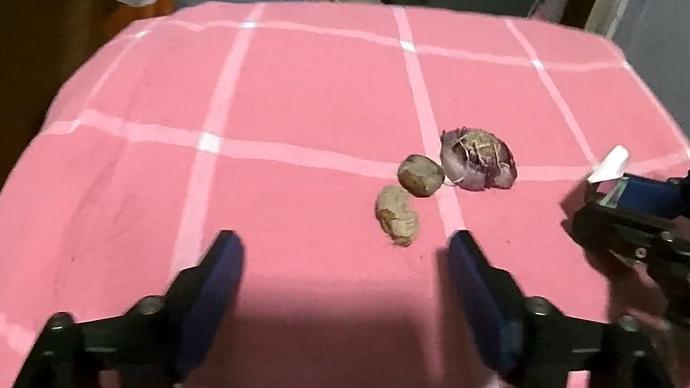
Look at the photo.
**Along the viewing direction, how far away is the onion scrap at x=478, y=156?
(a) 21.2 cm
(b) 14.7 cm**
(b) 14.7 cm

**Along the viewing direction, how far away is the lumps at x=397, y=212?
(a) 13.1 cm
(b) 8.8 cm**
(a) 13.1 cm

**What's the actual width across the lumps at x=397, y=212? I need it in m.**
0.015 m

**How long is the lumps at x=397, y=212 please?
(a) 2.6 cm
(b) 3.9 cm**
(a) 2.6 cm

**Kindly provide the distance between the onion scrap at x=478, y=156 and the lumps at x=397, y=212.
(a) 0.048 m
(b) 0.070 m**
(a) 0.048 m

